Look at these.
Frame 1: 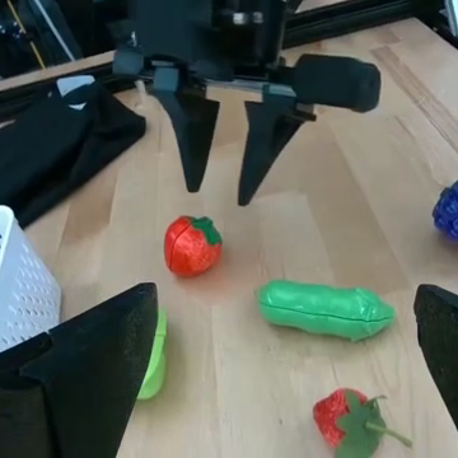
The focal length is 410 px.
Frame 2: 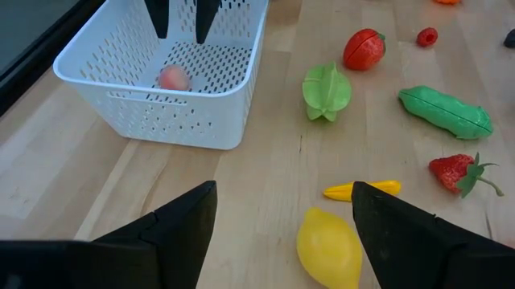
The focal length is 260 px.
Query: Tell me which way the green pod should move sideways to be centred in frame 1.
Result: Left
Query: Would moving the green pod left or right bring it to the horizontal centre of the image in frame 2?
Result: Left
